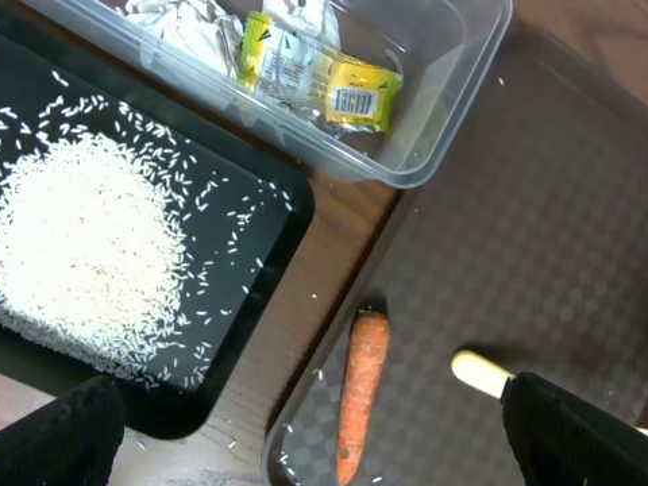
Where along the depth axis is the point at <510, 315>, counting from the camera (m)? The camera is 0.355 m from the point at <510, 315>.
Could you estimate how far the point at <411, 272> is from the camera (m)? The depth is 0.336 m.
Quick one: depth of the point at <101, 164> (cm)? The camera is 28.5 cm from the point at <101, 164>.
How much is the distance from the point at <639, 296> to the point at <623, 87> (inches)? Somewhere around 7.0 in.
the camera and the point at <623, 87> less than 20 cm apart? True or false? false
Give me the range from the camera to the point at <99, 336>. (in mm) Estimated at 287 mm.
